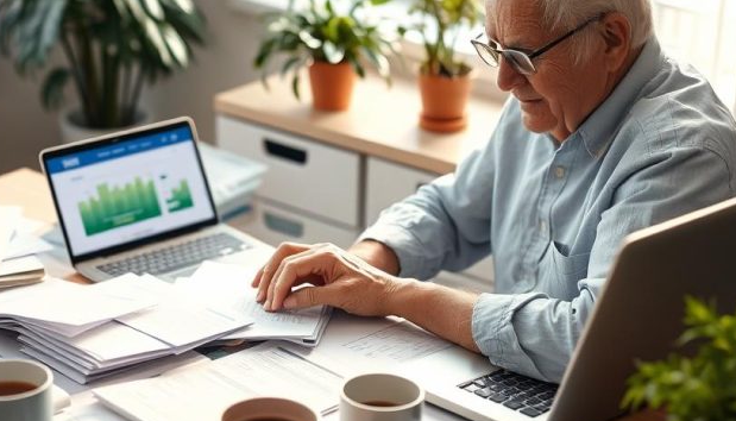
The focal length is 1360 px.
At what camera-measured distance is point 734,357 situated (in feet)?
3.71

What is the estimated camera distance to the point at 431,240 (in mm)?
2119

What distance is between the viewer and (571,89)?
6.27ft

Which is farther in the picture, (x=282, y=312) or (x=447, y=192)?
(x=447, y=192)

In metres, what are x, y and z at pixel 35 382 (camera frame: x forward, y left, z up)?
(1.51, 0.37, -0.19)

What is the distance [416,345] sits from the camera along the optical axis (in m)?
1.79

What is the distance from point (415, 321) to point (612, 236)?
28 centimetres

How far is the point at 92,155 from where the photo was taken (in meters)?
2.03

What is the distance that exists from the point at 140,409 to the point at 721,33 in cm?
168

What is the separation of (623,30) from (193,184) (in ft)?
2.30

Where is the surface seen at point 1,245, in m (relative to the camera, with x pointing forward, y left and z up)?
(1.94, 0.52, -0.05)

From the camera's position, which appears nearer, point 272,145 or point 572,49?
point 572,49

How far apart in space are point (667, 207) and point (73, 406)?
0.79 m

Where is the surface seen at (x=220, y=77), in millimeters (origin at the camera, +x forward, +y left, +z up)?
(3613, 393, 354)

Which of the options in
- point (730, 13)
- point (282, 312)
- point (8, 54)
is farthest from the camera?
point (8, 54)

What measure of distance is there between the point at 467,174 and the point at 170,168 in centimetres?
47

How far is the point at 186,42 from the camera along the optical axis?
3.47 m

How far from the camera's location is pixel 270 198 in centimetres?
306

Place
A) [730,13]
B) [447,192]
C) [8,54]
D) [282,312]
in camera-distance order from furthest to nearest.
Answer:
[8,54] → [730,13] → [447,192] → [282,312]

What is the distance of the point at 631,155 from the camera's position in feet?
6.02

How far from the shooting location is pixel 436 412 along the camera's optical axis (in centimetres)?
164

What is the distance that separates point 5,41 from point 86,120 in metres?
0.28

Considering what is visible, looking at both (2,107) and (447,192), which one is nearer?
(447,192)
